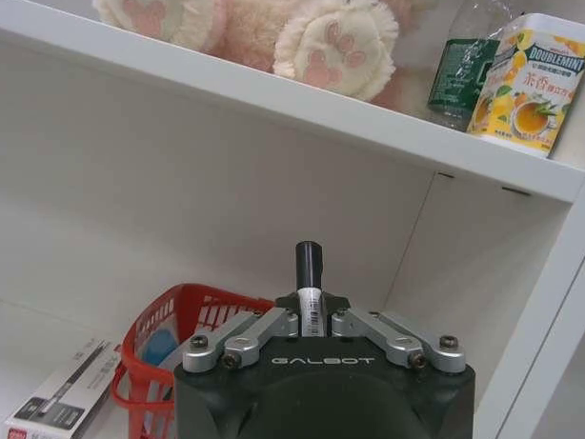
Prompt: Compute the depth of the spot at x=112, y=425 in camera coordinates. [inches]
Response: About 14.3 inches

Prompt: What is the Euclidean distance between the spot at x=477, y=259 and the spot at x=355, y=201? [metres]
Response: About 0.184 metres

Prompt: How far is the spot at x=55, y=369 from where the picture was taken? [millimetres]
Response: About 412 millimetres

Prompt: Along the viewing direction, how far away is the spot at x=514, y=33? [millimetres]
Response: About 222 millimetres

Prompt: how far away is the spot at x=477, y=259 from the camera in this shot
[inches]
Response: About 10.9 inches

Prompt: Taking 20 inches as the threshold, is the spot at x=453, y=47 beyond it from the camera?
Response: No

